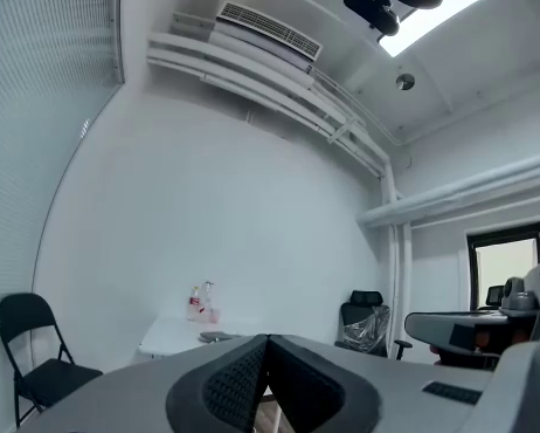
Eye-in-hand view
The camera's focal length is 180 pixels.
farther from camera: point column 165, row 131 than point column 239, row 114? (yes/no)
no
How far does the camera sit from point column 234, row 296? Measure in meters. A rough figure will do.
I'd say 1.3 m.
Quick one: point column 130, row 339 or point column 305, row 123, which is farther out from the camera?
I'd go with point column 305, row 123.
Give the 3D distance separating point column 130, row 339 and point column 234, row 296. Measure in meters. A rough figure will do.
The distance is about 0.8 m.
In this photo, does point column 372, row 203 lie less than 2 m from the point the shot was taken from? (yes/no)
no
Tell me the distance from the viewpoint to point column 426, row 302. Measure in meters. A rough figure will do.
Approximately 1.5 m.
What's the as-the-crow-flies distance from point column 426, row 302 to point column 239, row 114? Measure in meters. A rough figure will do.
Estimated: 3.0 m.
